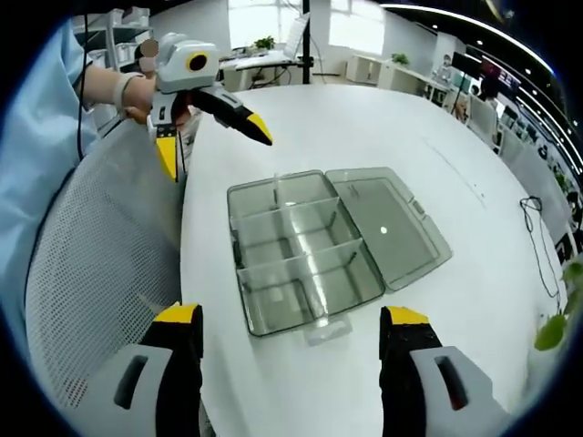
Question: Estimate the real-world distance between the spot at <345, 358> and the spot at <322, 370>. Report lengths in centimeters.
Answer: 2.5 centimeters

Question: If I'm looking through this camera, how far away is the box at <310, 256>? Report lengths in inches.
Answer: 6.2 inches

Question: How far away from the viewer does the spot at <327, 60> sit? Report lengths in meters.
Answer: 3.244 meters

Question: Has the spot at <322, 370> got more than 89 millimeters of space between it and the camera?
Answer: yes

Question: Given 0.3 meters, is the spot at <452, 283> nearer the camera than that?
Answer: yes

